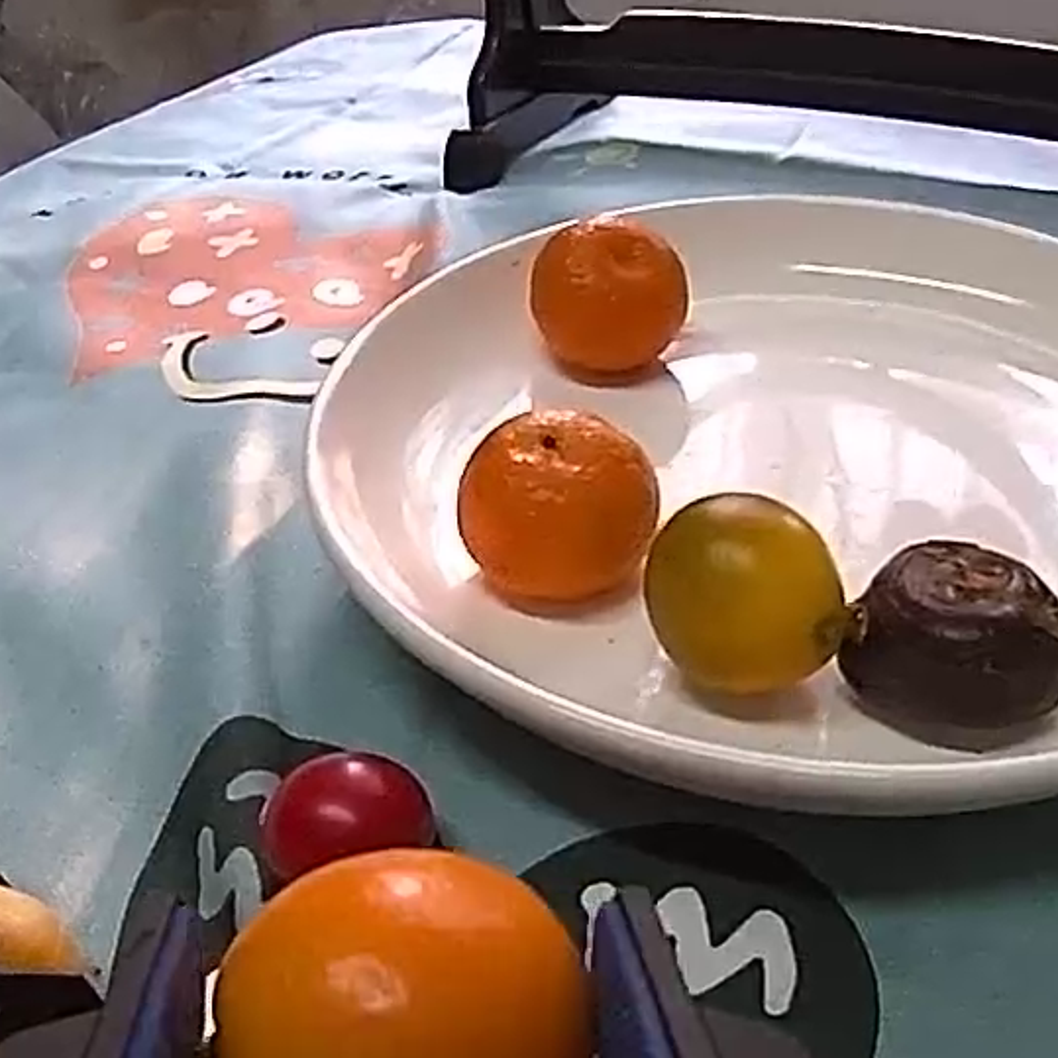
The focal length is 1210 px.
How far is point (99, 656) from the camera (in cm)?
28.6
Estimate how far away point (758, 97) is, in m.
0.478
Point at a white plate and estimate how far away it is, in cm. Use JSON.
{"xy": [896, 370], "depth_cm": 32.7}
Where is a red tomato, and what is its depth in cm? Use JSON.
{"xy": [340, 805], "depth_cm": 21.1}
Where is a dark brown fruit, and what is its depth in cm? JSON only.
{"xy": [962, 644], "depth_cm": 20.6}
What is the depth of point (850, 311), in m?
0.347
